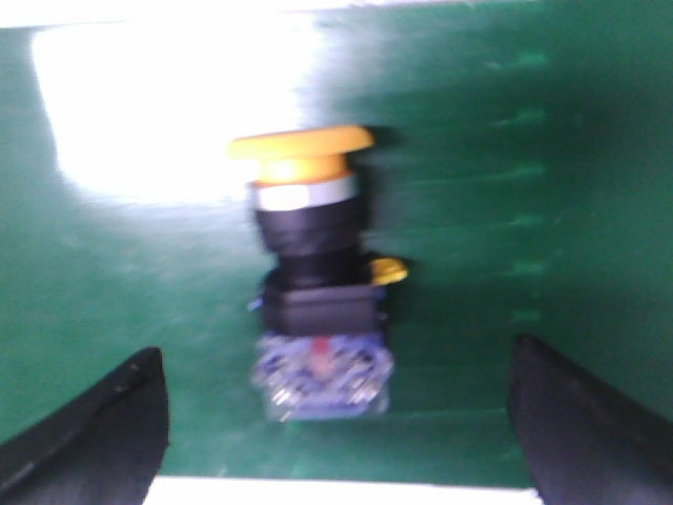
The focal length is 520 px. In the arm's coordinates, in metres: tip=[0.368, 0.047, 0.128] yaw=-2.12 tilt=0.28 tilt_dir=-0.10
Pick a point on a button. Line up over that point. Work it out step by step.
Button: at (315, 273)
Spot straight below the gripper: (364, 320)
Offset right in the picture ≈ -0.015 m
Offset up in the picture ≈ 0.017 m
Picture right, in the arm's axes = (cos(yaw), sin(yaw)) = (cos(-2.12), sin(-2.12)) = (-0.522, -0.853)
Picture up, in the arm's axes = (-sin(yaw), cos(yaw)) = (0.853, -0.522)
Move = offset right × picture right + offset up × picture up = -0.015 × (-0.522, -0.853) + 0.017 × (0.853, -0.522) = (0.022, 0.004) m
Target = tip + move = (0.368, 0.047) + (0.022, 0.004) = (0.390, 0.051) m
Length of the move = √(0.022² + 0.004²) = 0.022 m
Lined up before the move (within 0.02 m)? 0.022 ≥ 0.02, so no
